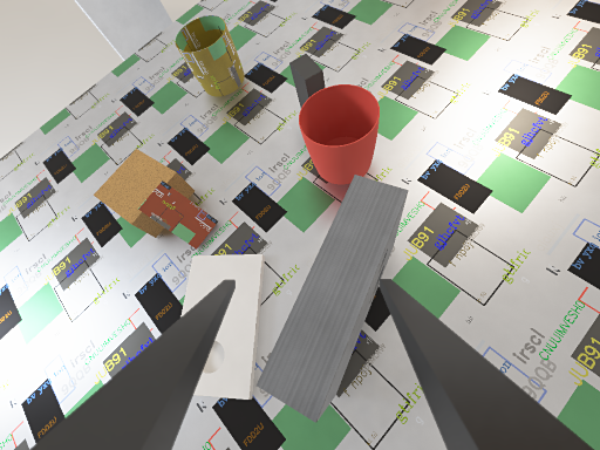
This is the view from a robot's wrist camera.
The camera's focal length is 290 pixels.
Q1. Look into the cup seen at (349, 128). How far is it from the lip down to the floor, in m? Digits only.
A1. 0.09

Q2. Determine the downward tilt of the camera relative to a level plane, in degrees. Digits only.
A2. 64

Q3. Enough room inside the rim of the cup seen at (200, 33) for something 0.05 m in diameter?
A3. yes

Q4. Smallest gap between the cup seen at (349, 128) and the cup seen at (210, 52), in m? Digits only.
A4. 0.21

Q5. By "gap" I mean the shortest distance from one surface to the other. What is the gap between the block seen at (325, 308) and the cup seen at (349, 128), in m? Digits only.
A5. 0.07

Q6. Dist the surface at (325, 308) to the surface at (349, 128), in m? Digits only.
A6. 0.30

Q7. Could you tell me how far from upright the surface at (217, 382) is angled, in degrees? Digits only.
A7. 90

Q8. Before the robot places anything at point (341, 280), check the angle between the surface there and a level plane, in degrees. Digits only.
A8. 0

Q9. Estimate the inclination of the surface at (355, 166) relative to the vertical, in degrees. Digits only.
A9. 6

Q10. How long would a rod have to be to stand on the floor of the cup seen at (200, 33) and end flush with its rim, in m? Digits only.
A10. 0.09

